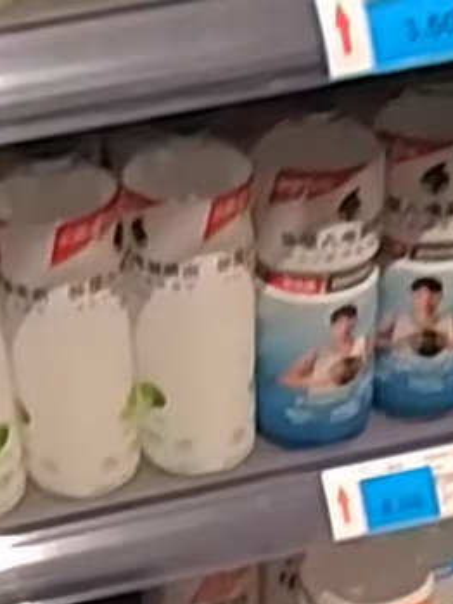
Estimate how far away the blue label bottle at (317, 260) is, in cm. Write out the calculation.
Edges: (315, 112), (315, 447)
True span ≈ 17.8 cm
Span in pixels = 447 - 112 = 335 px
Focal length ≈ 1210 px
Depth = focal length * true span / span in pixels = 1210 * 17.8 / 335 = 64.3 cm
